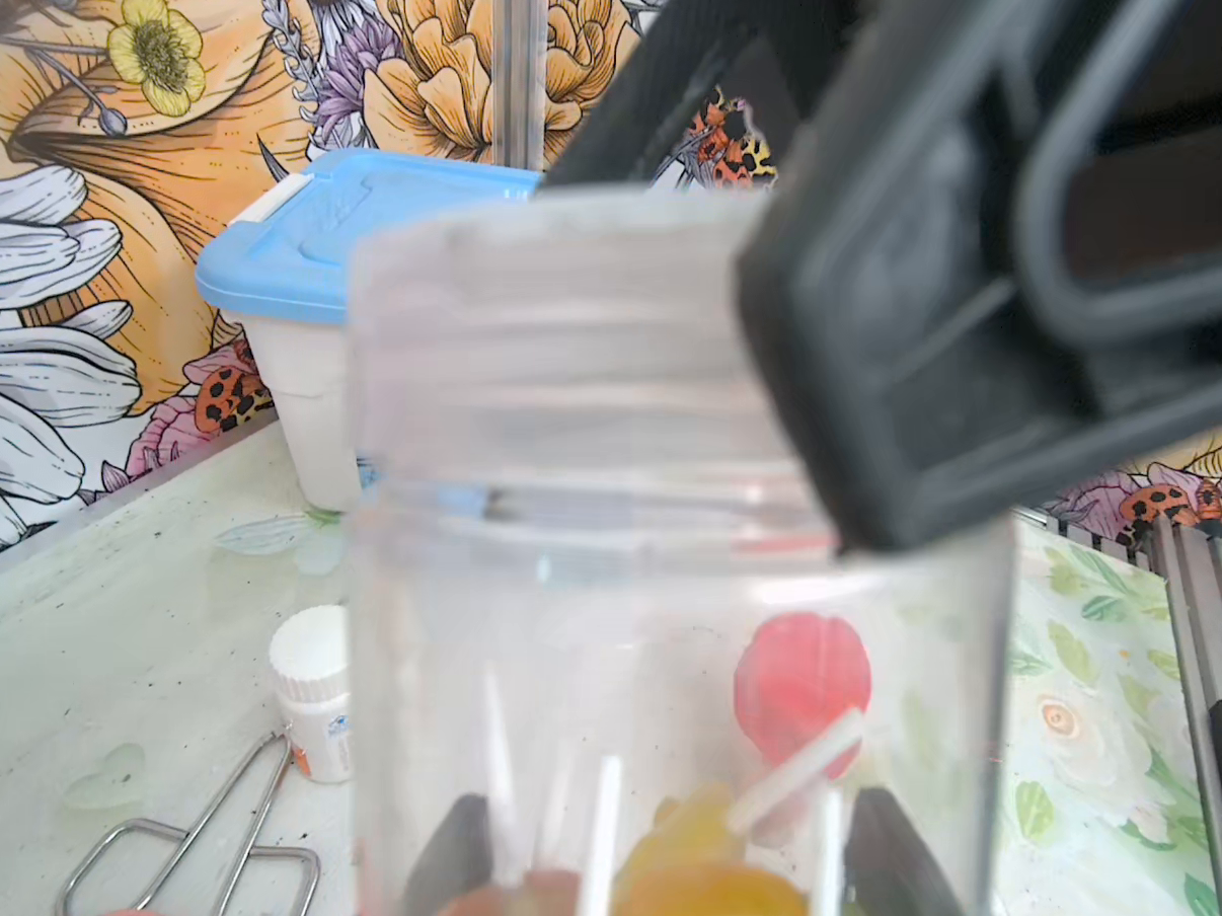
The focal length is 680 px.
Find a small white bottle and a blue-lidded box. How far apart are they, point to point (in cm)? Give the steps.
Small white bottle: pixel (308, 642), depth ≈ 32.6 cm
Blue-lidded box: pixel (275, 272), depth ≈ 38.7 cm
Difference across the image ≈ 18.8 cm
Depth difference = 38.7 − 32.6 = 6.1 cm
Distance = √(difference across the image² + depth difference²) = √(18.8² + 6.1²) = 19.8 cm
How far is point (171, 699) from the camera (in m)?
0.384
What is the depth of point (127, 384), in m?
0.501
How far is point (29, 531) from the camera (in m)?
0.476
